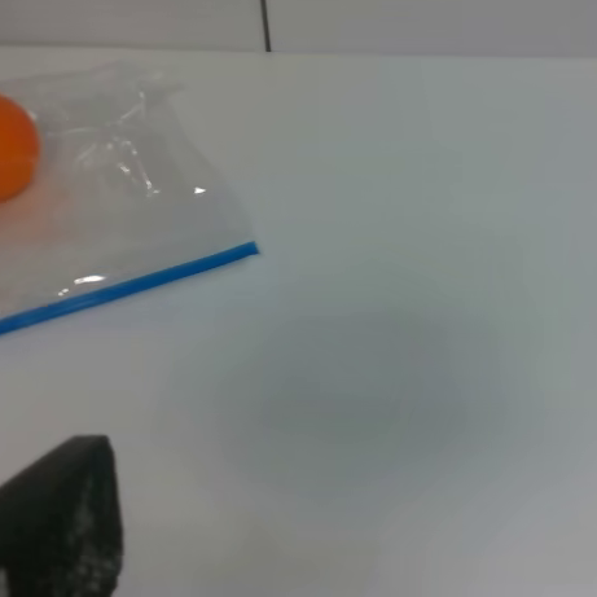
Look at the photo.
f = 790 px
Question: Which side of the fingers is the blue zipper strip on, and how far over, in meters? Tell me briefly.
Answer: My estimate is 0.128 m to the left.

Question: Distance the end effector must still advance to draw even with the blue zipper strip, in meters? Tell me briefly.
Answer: Looks like 0.367 m.

